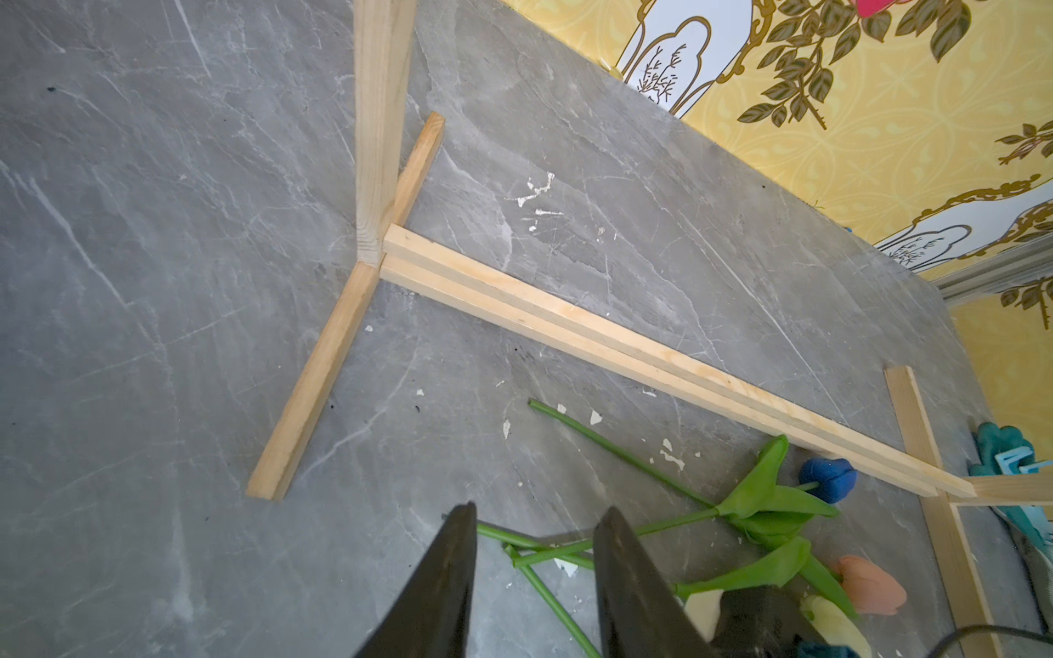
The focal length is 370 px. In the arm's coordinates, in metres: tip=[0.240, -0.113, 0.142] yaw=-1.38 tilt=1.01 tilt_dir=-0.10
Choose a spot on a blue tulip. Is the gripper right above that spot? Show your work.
Blue tulip: pixel (835, 474)
Going straight down, the gripper lands at: (429, 523)
Gap right in the picture ≈ 0.323 m
Gap up in the picture ≈ 0.032 m
Picture right, in the arm's axes = (cos(yaw), sin(yaw)) = (cos(-1.38), sin(-1.38)) = (0.190, -0.982)
Picture up, in the arm's axes = (-sin(yaw), cos(yaw)) = (0.982, 0.190)
Move = gap right × picture right + gap up × picture up = 0.323 × (0.190, -0.982) + 0.032 × (0.982, 0.190) = (0.093, -0.311) m
Goal = tip + move = (0.240, -0.113) + (0.093, -0.311) = (0.333, -0.424) m
Length of the move = √(0.093² + (-0.311)²) = 0.325 m
Lined up (within 0.02 m)? 0.325 ≥ 0.02, so no
